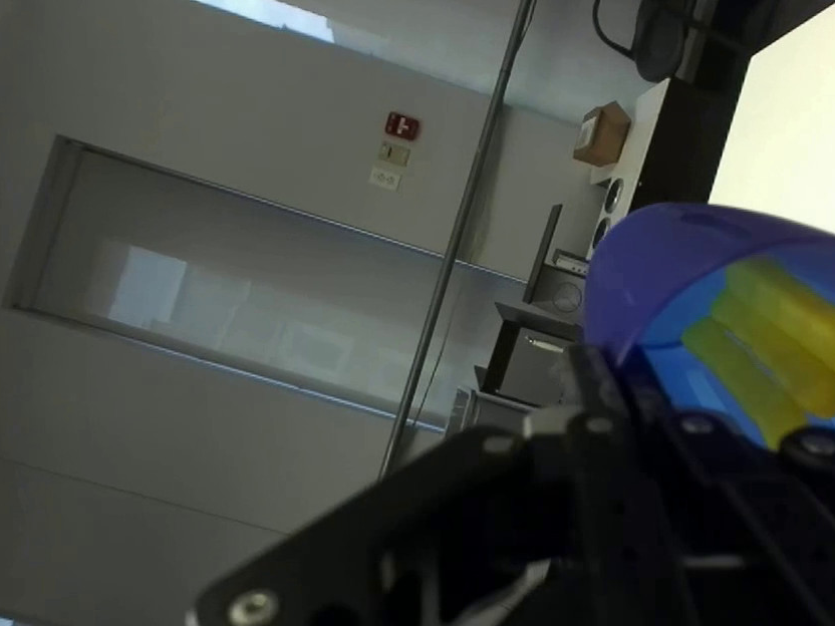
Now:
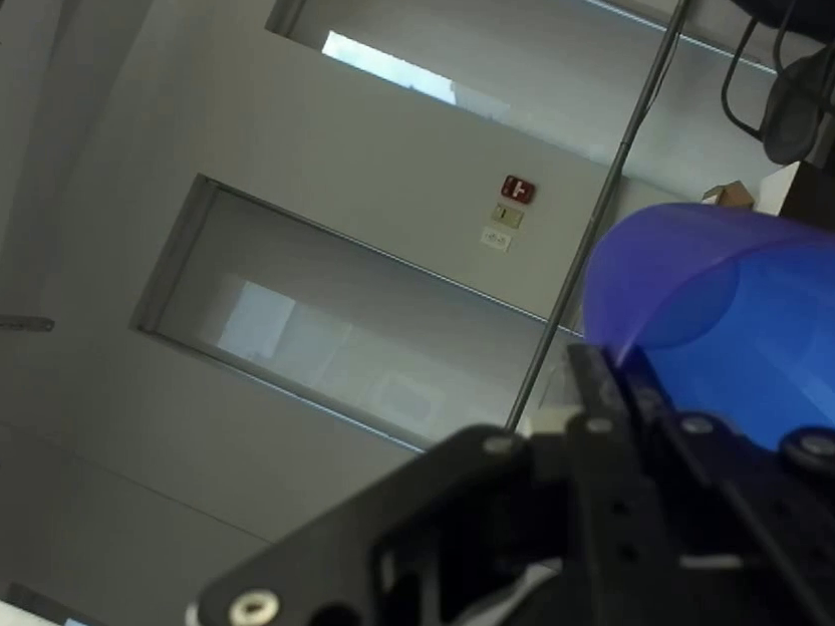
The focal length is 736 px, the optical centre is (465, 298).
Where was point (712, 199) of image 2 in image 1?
[591, 121]
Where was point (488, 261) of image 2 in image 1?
[379, 202]
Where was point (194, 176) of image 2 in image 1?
[52, 138]
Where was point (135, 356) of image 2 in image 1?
[15, 337]
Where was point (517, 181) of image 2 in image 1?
[400, 117]
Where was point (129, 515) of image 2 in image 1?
[33, 501]
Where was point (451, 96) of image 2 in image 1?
[328, 34]
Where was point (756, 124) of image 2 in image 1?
[628, 44]
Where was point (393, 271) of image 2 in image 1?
[283, 221]
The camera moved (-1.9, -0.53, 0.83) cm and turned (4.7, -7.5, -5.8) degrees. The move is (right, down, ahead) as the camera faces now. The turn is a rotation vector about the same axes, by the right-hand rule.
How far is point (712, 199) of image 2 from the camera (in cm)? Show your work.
In image 1: (591, 121)
Lens distortion: small
Corrected for the turn = (591, 121) rotated by (-4.7, 7.5, 5.8) degrees = (705, 198)
Disparity in x = 705 - 712 = -7 px, too small to triangulate
Depth ≈ 255.2 cm
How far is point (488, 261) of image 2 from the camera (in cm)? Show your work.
In image 1: (379, 202)
Lens distortion: small
Corrected for the turn = (379, 202) rotated by (-4.7, 7.5, 5.8) degrees = (483, 260)
Disparity in x = 483 - 488 = -5 px, too small to triangulate
Depth ≈ 282.8 cm
